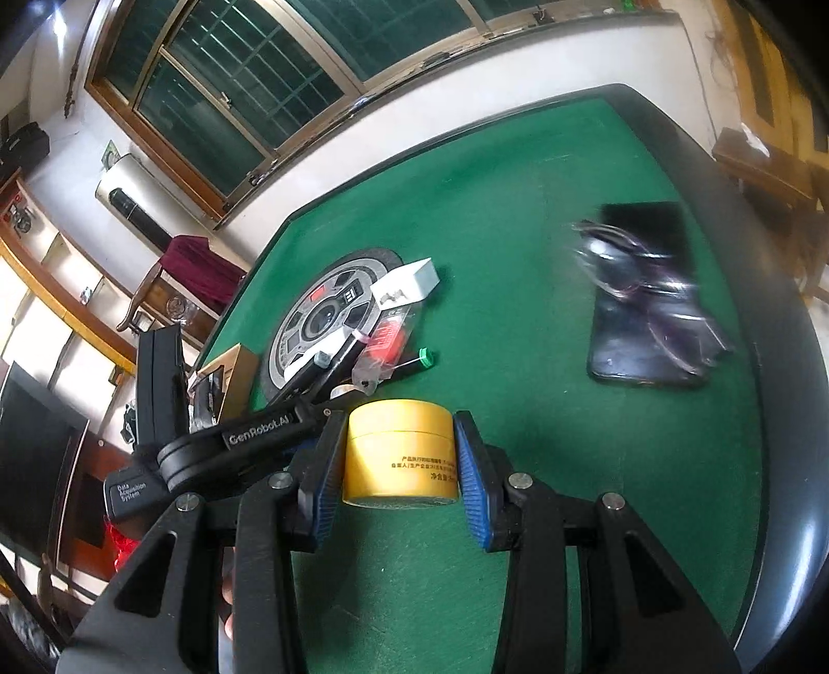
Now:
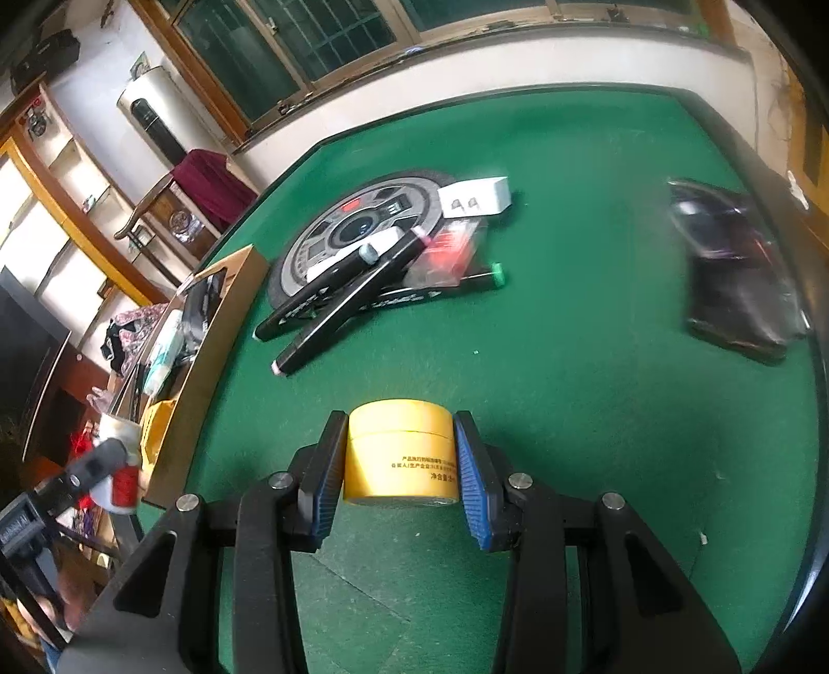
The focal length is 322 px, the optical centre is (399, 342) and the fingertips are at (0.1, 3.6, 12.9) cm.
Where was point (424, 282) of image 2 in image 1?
[366, 377]
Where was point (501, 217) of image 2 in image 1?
[430, 298]
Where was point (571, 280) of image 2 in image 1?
[489, 350]
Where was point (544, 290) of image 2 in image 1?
[465, 364]
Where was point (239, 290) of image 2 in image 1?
[237, 382]
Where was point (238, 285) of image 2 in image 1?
[235, 379]
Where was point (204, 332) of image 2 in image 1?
[214, 425]
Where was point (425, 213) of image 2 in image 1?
[372, 300]
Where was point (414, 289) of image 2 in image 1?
[359, 383]
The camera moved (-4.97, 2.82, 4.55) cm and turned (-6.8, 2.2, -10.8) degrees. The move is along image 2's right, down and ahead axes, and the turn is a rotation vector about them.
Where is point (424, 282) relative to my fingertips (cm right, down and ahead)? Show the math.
Match in image 1: (366, 377)
Lens distortion: small
With the camera's turn undone = (366, 377) rotated by (6.8, -2.2, 10.8) degrees = (351, 331)
Shift in x = 351 - 424 = -73 px
Pixels from centre = 351 - 399 = -48 px
Depth = (focal length · move right - pixels from centre · move ahead) / shift = (322 · (-4.97) - (-48) · 4.55) / (-73) = (-1600.34 - (-218.4)) / (-73) = -1381.94 / (-73) = 18.9 cm
Right of the camera = (x - centre x) · depth / focal length = (424 - 399) · 18.9 / 322 = 1.5 cm
Down from the camera = (y - centre y) · depth / focal length = (282 - 342) · 18.9 / 322 = -3.5 cm
From the fingertips = (right, down, depth) - fingertips = (1.5, -3.5, 18.9) - (0.1, 3.6, 12.9) = (1.4, -7.1, 6.0) cm
Is that point where the fingertips would close? no
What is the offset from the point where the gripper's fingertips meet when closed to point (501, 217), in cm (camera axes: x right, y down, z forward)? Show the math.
Match in image 1: (430, 298)
Lens distortion: too large to triangulate
Depth by eye ≈ 22.7 cm
Right of the camera ≈ 8.0 cm
Down from the camera ≈ -9.7 cm
From the fingertips = (right, down, depth) - fingertips = (8.0, -9.7, 22.7) - (0.1, 3.6, 12.9) = (7.9, -13.3, 9.8) cm
Is that point where the fingertips would close? no
